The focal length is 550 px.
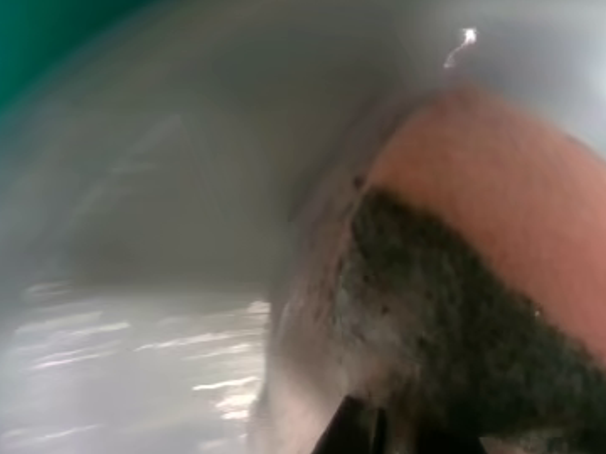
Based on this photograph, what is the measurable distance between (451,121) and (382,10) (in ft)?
0.070

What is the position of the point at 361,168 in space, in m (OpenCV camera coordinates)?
(0.010, -0.010, 0.094)

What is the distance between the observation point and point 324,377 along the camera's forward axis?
10.5 cm

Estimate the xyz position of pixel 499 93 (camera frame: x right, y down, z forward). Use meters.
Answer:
(0.033, -0.023, 0.088)

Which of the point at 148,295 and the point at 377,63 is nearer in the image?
the point at 377,63

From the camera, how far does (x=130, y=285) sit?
111 mm

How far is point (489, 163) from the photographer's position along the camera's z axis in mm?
89

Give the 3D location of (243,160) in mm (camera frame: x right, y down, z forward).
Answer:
(-10, -12, 99)

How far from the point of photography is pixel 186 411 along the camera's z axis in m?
0.121

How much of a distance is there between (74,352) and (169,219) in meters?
0.036

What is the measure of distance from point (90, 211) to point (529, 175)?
3.04 inches

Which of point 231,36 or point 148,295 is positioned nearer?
point 231,36

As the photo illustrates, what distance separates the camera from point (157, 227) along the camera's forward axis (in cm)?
10.5

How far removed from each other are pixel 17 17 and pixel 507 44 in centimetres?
7.2

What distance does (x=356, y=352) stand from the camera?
9.7 centimetres

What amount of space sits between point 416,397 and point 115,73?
0.227 feet

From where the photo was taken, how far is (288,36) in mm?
87

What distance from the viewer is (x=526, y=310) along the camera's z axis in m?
0.088

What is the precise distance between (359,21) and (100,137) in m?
0.047

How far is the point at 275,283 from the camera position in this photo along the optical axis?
0.356 ft

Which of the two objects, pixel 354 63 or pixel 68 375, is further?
pixel 68 375
